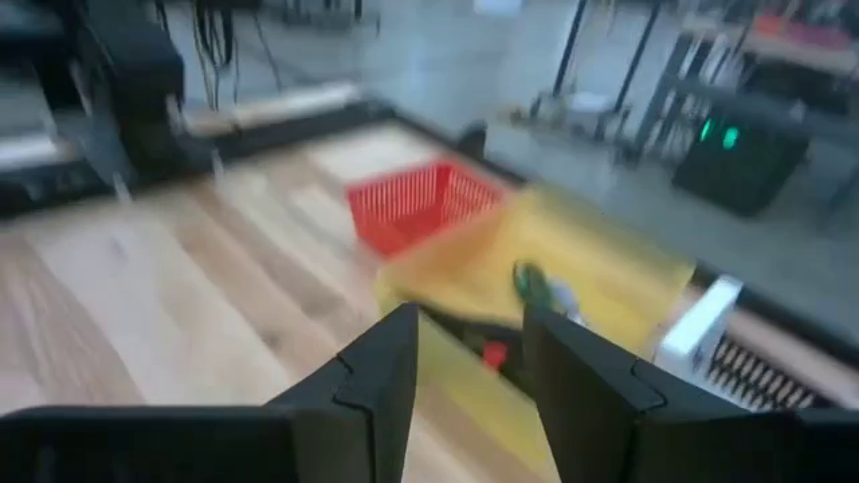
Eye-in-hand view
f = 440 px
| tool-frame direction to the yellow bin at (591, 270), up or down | down |
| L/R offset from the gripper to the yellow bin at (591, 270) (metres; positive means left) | -0.17 |
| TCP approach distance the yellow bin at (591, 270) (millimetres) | 348 |
